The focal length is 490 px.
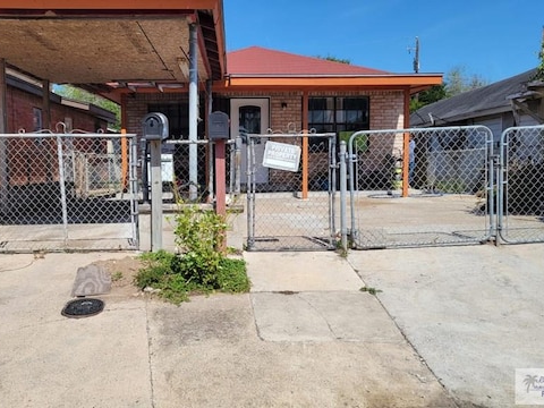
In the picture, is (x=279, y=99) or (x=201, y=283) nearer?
(x=201, y=283)

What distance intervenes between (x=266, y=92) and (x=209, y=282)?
27.9 feet

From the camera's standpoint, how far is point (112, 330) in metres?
3.83

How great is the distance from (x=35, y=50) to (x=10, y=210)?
3190mm

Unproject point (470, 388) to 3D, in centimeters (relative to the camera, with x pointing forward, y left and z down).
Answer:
(313, -123, 114)

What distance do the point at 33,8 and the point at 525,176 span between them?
27.8 ft

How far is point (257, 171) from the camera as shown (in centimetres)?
1295

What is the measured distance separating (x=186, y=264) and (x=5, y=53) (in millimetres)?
6213

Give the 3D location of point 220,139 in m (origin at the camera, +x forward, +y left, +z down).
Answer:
(5.47, 0.58, -0.72)

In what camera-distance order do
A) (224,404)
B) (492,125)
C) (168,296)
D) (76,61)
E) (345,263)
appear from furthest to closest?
(492,125) > (76,61) > (345,263) > (168,296) > (224,404)

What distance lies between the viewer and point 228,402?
287cm

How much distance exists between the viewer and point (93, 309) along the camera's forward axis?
4198mm

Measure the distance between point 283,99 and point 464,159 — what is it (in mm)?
6887

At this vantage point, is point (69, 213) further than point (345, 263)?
Yes

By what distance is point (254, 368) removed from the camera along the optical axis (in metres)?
3.28

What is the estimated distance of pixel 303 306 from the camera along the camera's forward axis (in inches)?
174

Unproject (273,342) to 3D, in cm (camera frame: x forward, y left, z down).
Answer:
(368, -1, 104)

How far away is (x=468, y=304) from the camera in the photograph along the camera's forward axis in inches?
180

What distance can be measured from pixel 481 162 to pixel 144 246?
11.8m

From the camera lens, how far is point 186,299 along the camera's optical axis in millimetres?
4493

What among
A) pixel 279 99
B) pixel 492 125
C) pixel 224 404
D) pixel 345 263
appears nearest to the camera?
pixel 224 404

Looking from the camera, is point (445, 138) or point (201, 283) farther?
point (445, 138)

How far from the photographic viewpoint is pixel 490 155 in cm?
613
